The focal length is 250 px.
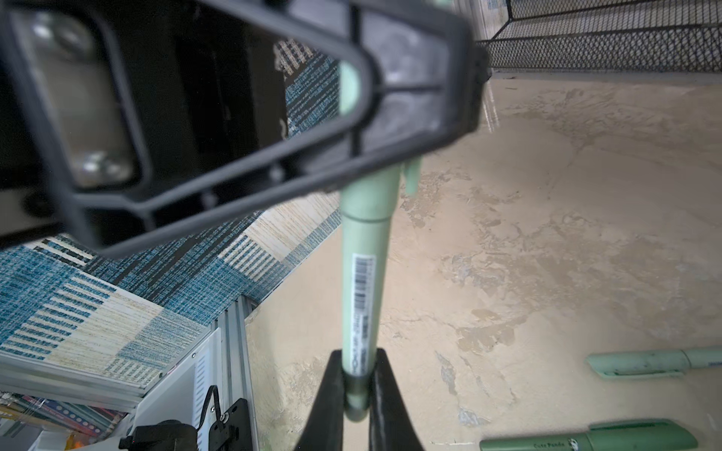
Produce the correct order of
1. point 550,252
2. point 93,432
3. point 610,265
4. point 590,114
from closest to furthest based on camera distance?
point 610,265, point 550,252, point 590,114, point 93,432

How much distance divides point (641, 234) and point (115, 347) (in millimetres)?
829

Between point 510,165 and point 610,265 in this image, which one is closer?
point 610,265

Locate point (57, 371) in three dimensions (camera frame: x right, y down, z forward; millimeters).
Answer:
(-545, 255, 462)

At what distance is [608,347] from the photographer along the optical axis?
22.2 centimetres

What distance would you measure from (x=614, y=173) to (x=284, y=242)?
54.6cm

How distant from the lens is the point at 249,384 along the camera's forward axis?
0.413 m

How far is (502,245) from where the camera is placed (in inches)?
12.66

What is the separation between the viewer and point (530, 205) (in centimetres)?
33.1

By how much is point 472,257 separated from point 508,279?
0.050 metres

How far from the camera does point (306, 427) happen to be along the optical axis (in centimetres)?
6.2

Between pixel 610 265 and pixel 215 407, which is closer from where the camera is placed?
pixel 610 265

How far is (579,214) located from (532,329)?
5.55 inches

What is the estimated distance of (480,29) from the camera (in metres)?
0.515

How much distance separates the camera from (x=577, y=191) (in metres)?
0.310

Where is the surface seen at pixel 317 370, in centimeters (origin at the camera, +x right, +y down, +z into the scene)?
(-5.5, 19.6, 36.1)

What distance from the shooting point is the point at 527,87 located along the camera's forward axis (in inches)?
18.31
